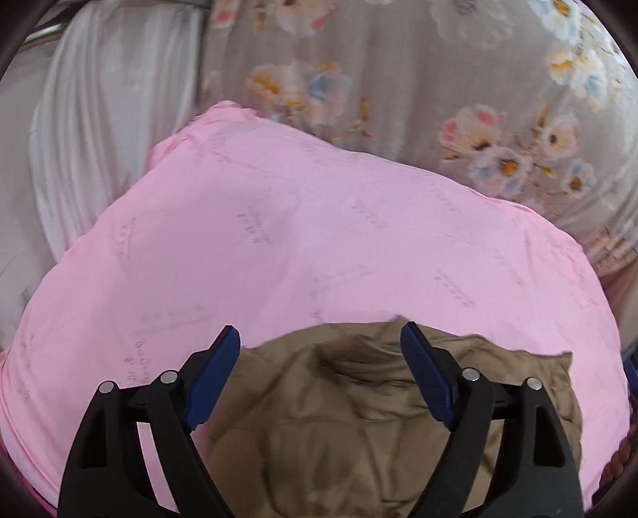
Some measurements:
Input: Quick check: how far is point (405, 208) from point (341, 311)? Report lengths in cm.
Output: 31.7 cm
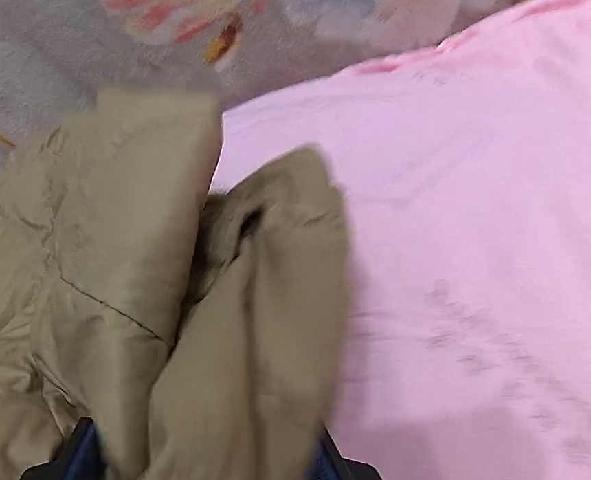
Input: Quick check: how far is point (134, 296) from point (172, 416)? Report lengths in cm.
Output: 3.6 cm
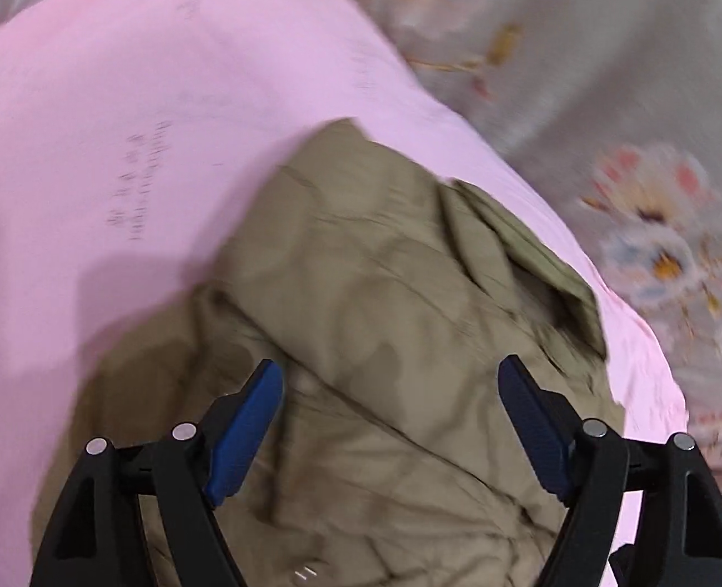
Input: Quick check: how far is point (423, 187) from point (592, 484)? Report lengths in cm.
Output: 28.4 cm
